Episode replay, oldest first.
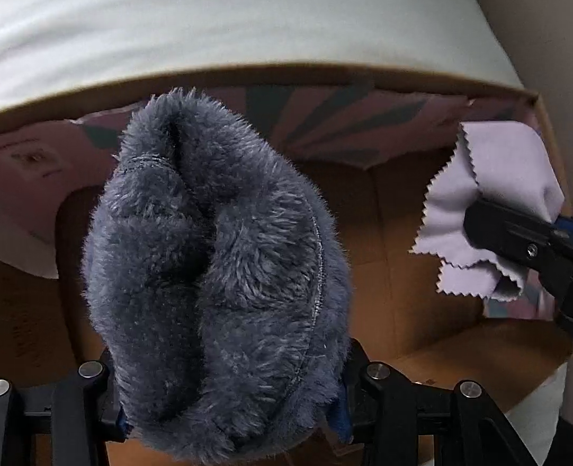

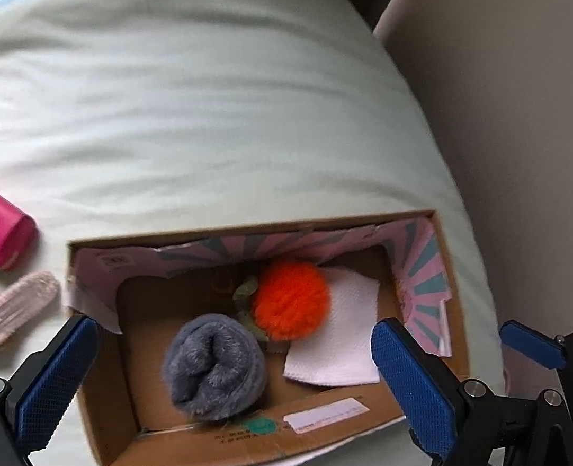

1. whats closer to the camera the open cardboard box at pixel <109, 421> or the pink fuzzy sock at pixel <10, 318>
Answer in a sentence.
The open cardboard box at pixel <109, 421> and the pink fuzzy sock at pixel <10, 318> differ in depth, and the closer of them is the open cardboard box.
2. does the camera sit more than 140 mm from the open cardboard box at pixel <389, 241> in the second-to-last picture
yes
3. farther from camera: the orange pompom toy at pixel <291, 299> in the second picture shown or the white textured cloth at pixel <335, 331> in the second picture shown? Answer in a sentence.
As for the orange pompom toy at pixel <291, 299> in the second picture shown and the white textured cloth at pixel <335, 331> in the second picture shown, the farther away is the white textured cloth.
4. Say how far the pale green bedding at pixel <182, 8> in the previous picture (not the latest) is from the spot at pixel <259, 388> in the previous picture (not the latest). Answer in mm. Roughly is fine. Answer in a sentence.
A straight line from the pale green bedding at pixel <182, 8> in the previous picture (not the latest) to the spot at pixel <259, 388> in the previous picture (not the latest) would be 232 mm long.
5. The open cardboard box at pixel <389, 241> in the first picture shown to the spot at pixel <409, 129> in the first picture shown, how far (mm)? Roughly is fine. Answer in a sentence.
Going straight from the open cardboard box at pixel <389, 241> in the first picture shown to the spot at pixel <409, 129> in the first picture shown covers 65 mm.
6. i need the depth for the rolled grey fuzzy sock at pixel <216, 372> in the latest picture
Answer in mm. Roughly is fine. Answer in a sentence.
The distance from the camera to the rolled grey fuzzy sock at pixel <216, 372> in the latest picture is 207 mm.
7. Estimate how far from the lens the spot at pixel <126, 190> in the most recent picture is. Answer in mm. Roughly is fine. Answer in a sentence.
In camera coordinates, the spot at pixel <126, 190> in the most recent picture has a depth of 293 mm.
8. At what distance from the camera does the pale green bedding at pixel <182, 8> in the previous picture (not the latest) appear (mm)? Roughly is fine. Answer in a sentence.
The camera is separated from the pale green bedding at pixel <182, 8> in the previous picture (not the latest) by 180 mm.
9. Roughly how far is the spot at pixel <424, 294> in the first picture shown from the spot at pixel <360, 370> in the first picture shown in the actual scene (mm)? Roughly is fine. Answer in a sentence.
The spot at pixel <424, 294> in the first picture shown and the spot at pixel <360, 370> in the first picture shown sit about 127 mm from each other.
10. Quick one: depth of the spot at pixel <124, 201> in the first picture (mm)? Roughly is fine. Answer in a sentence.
The spot at pixel <124, 201> in the first picture has a depth from the camera of 60 mm.
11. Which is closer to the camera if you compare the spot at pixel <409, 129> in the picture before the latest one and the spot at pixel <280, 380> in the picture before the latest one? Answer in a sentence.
Comparing the spot at pixel <409, 129> in the picture before the latest one with the spot at pixel <280, 380> in the picture before the latest one, the nearer to the camera is the spot at pixel <280, 380> in the picture before the latest one.
